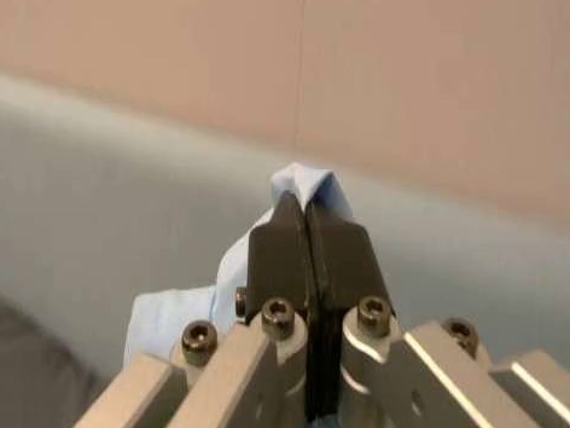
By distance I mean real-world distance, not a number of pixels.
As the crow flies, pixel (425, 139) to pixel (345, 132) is 11 cm.
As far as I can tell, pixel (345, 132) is 57 cm from the camera.
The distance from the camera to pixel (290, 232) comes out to 12 cm.
